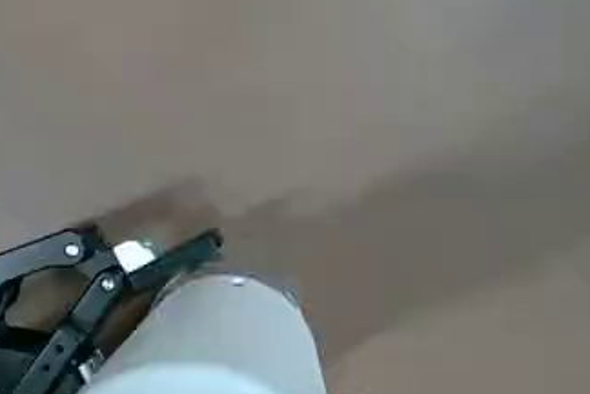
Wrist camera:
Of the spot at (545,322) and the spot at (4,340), the spot at (4,340) is higher.
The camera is 326 millimetres above the floor.
